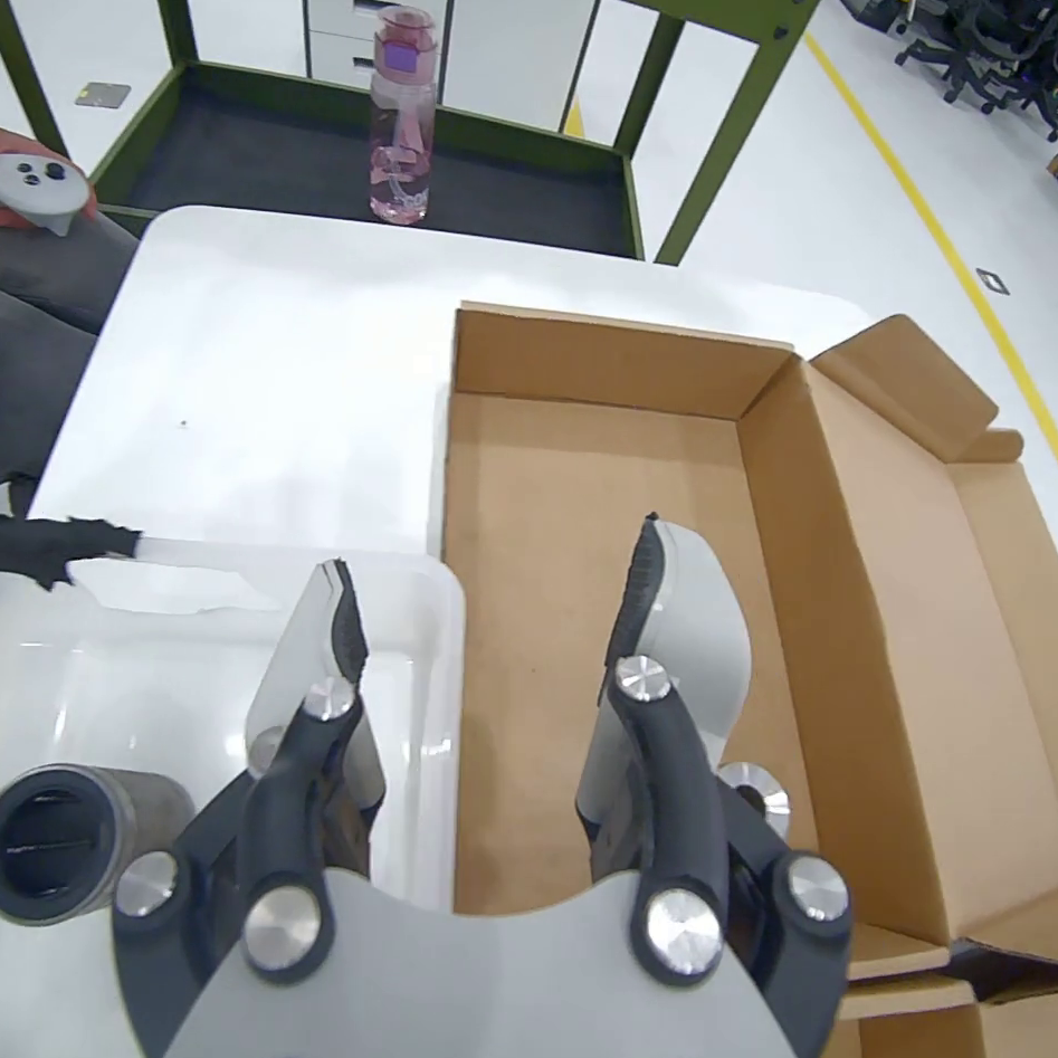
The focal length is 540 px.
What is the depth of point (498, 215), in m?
0.716
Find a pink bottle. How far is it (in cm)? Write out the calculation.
Location: (398, 125)
Opposite edges: (371, 113), (433, 117)
Size in the image = sqrt((433 - 371)^2 + (117 - 113)^2) = 62 px
Real size ≈ 7.2 cm
Distance from the camera = focal length * real size / size in the image = 540 * 7.2 / 62 = 62.7 cm
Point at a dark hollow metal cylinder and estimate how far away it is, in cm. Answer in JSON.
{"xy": [49, 845], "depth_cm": 17.6}
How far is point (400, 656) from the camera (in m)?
0.281
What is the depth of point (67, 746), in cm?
24.2
